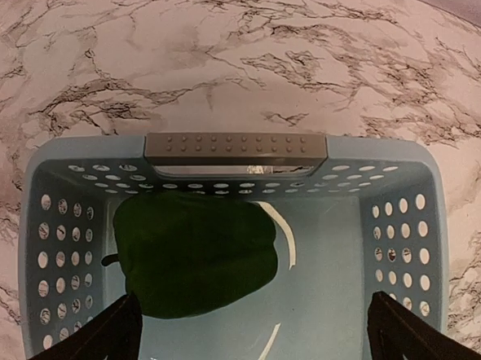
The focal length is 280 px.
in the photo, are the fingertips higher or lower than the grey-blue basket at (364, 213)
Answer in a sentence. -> The fingertips are lower in the photo.
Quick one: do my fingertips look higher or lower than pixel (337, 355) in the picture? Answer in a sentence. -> In the picture, the fingertips appear higher than pixel (337, 355).
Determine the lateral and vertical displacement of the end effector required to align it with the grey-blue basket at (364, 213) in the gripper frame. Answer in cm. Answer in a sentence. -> The sideways and vertical offset from the gripper's axis to the grey-blue basket at (364, 213) is 8.2 cm right and 2.1 cm down.
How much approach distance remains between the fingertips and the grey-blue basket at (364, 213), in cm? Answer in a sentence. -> Measured along the approach axis, the fingertips are short of the grey-blue basket at (364, 213) by 9.6 cm.
